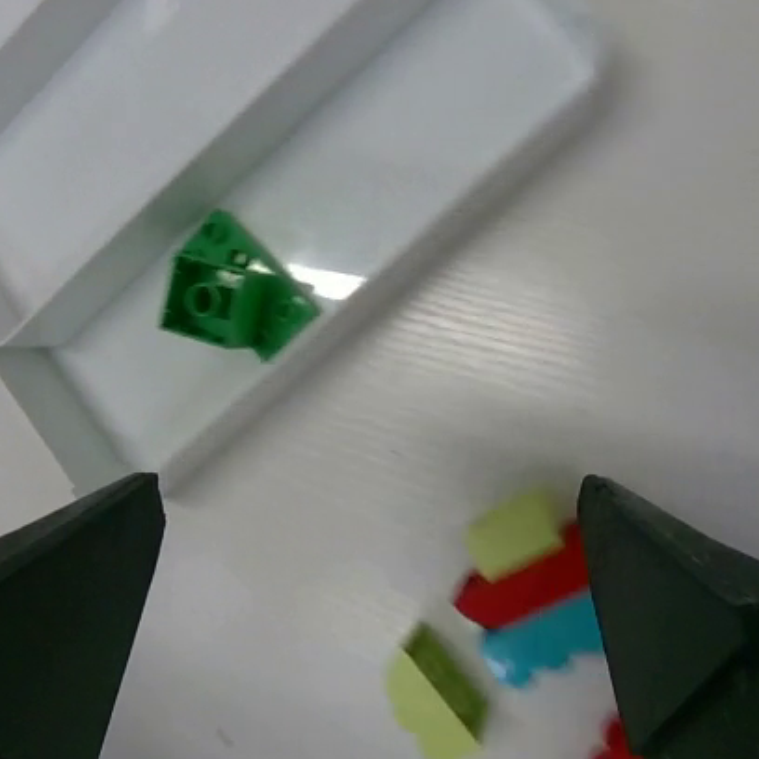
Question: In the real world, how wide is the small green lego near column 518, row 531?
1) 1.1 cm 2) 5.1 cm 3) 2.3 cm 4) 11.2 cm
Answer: 3

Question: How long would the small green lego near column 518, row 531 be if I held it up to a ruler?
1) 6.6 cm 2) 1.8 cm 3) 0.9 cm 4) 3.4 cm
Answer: 4

